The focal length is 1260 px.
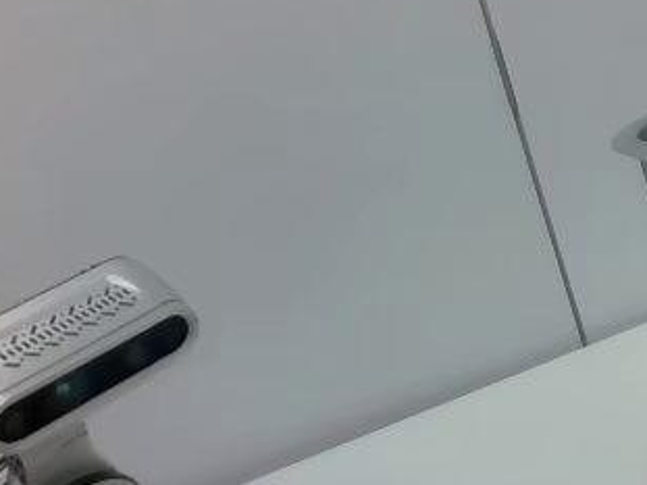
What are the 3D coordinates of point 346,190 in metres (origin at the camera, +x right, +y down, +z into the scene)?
(0.015, -0.034, 0.816)

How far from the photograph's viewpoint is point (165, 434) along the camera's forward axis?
0.826 m

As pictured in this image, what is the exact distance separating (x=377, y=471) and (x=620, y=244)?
0.233 meters

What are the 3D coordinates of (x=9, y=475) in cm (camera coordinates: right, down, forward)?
(-13.2, 9.9, 54.7)

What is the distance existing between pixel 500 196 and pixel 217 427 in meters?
0.240

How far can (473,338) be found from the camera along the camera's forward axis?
0.842m

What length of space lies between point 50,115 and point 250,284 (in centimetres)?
15.9

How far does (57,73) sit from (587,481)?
1.300 ft

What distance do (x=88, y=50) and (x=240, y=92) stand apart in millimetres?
93

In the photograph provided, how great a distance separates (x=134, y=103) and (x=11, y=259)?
4.80 inches

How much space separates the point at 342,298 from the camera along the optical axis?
827mm

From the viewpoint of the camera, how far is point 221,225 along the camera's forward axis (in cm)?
80.9

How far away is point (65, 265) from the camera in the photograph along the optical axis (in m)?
0.801

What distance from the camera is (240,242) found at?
812 mm

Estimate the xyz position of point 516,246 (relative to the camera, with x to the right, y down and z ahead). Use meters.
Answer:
(0.129, 0.003, 0.837)

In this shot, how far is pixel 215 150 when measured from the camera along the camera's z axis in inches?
31.55

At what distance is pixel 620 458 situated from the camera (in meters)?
0.665

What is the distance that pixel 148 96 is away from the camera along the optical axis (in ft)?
2.594
